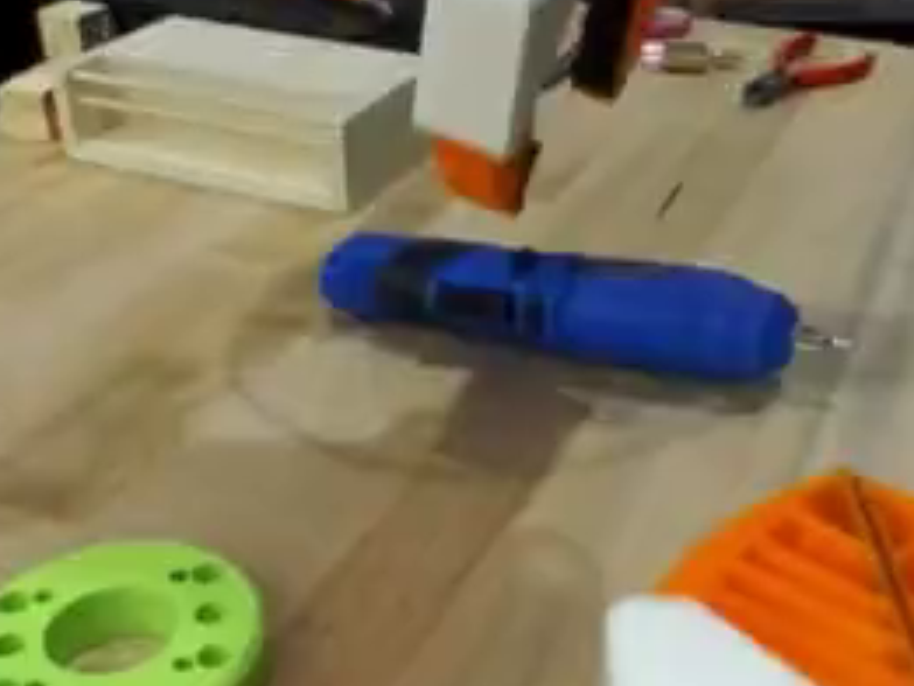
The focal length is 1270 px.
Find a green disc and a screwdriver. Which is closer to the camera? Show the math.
Green disc: at (110, 656), depth ≈ 38.9 cm
Screwdriver: at (565, 302), depth ≈ 52.3 cm
Depths: 38.9 < 52.3
Answer: green disc
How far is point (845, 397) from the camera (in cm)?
53.0
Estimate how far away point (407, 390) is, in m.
0.53
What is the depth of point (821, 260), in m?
0.64
